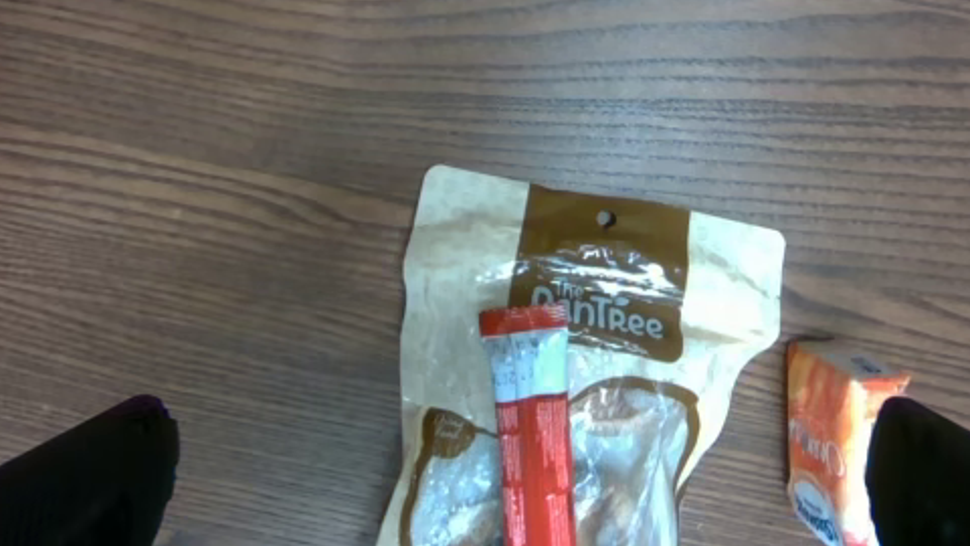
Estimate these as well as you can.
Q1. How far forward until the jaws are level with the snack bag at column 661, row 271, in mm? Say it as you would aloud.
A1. One hundred fifty-five millimetres

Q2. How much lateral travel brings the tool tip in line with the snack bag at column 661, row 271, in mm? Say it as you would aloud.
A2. Right sixty millimetres

